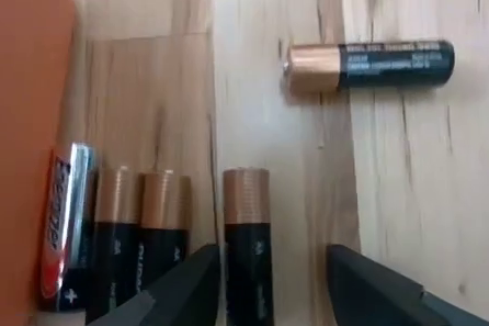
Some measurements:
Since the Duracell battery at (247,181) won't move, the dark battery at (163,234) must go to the right in the image to meet it.
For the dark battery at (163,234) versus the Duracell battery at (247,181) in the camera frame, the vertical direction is down.
